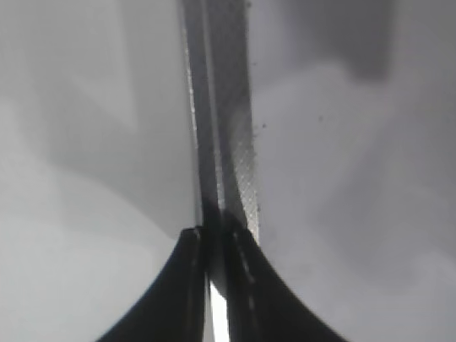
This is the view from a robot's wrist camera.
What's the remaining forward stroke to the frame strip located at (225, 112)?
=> 31 mm
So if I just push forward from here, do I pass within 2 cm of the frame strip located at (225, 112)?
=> no
